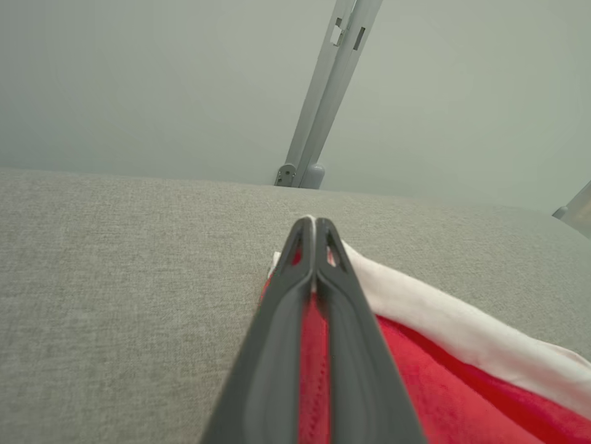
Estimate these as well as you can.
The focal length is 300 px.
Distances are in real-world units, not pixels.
How far is pixel x=244, y=150 away from pixel x=241, y=75?
13.0 cm
Using depth, how far is pixel x=21, y=295 from pixel x=538, y=294?
37.5 cm
In the actual world, pixel x=238, y=172 is how far from pixel x=52, y=336?
47.1 cm
camera to pixel x=238, y=172 longer than camera to pixel x=196, y=68? Reply YES or NO.
YES
Looking from the camera, how much further away is pixel x=538, y=294 than pixel x=52, y=336?
14.0 cm
Pixel x=21, y=295 — depth?
13.8 cm
